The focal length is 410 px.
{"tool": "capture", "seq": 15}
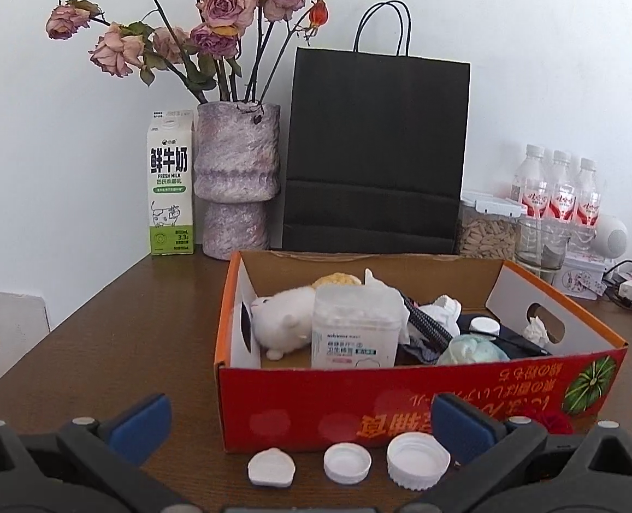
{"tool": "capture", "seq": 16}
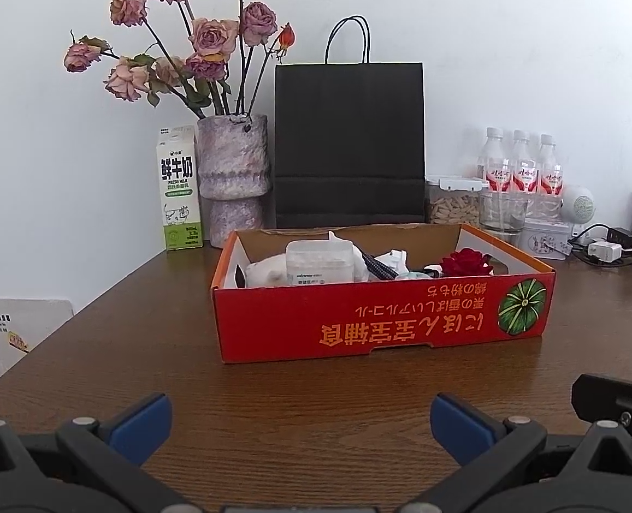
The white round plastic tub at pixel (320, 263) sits 0.39 m from the camera.
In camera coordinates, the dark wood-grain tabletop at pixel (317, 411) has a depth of 0.28 m.
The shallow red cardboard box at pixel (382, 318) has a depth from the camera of 0.35 m.
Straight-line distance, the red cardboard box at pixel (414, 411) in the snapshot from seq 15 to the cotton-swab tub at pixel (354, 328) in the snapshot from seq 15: 0.07 m.
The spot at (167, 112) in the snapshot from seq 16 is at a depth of 0.78 m.
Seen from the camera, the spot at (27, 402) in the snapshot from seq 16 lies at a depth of 0.27 m.
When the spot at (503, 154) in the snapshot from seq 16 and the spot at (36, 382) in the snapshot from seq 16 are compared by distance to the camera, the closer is the spot at (36, 382) in the snapshot from seq 16.
